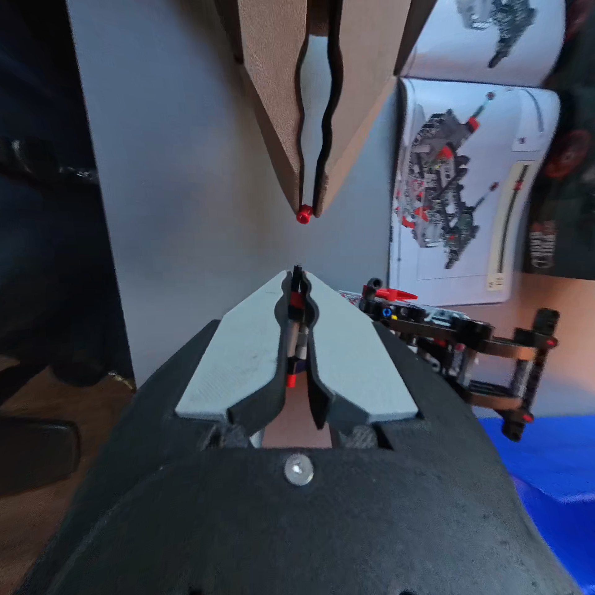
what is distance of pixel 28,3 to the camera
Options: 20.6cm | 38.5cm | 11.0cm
20.6cm
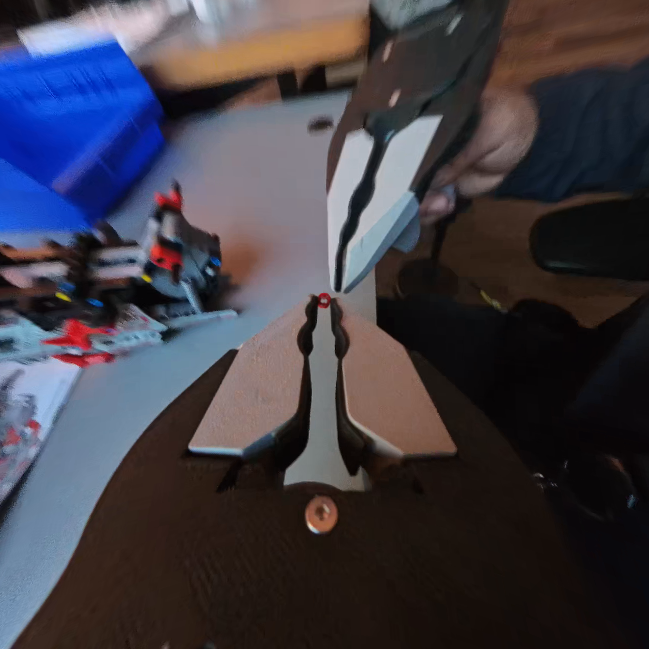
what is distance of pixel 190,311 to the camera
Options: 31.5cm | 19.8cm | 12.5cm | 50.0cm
19.8cm
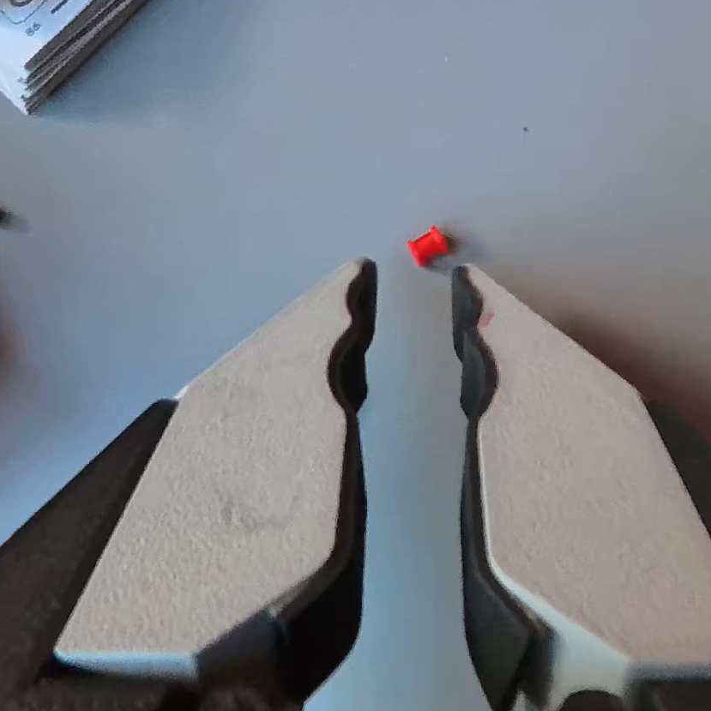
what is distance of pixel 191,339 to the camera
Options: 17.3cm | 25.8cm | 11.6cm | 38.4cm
17.3cm
